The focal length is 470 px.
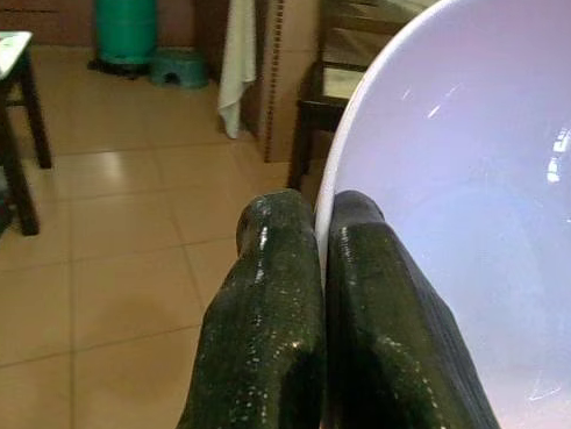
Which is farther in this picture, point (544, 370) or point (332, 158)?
point (544, 370)

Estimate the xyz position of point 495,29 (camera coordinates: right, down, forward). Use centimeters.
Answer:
(4.8, -4.2, 10.5)

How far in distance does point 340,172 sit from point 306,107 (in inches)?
39.95

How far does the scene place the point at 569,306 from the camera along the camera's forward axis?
0.439 feet

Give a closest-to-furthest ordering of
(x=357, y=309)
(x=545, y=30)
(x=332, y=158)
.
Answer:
(x=357, y=309) < (x=332, y=158) < (x=545, y=30)

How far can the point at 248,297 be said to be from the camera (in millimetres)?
63

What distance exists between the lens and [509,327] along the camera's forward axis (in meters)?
0.130

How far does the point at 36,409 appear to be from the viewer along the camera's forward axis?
2.909ft

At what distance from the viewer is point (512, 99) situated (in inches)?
4.71

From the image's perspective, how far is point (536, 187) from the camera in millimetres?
130

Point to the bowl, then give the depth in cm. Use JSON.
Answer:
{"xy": [491, 265], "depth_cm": 12.8}

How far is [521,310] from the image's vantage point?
5.17 inches

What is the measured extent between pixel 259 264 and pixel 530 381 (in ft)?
0.332

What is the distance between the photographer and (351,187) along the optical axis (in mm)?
105

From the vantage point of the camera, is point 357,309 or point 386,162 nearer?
point 357,309

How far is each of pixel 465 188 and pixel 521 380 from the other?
0.177 ft

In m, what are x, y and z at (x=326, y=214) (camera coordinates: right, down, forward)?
(0.007, 0.000, 0.084)

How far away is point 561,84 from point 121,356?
1001 mm
